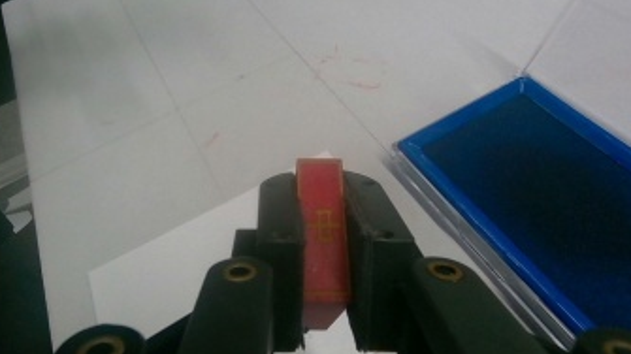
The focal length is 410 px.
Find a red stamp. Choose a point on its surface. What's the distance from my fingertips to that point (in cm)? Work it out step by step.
Where the fingertips would meet: pixel (312, 207), depth ≈ 11.2 cm
Red stamp: pixel (321, 241), depth ≈ 9.0 cm
Forward = object depth - fingertip depth = 9.0 - 11.2 = -2.2 cm
Right of the fingertips ≈ 0.0 cm
Down from the fingertips ≈ 0.6 cm
Total distance = √(forward² + right² + down²) = √((-2.2)² + 0.0² + 0.6²) = 2.3 cm
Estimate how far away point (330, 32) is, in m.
0.293
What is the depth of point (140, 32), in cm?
33.5
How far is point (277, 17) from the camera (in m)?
0.314
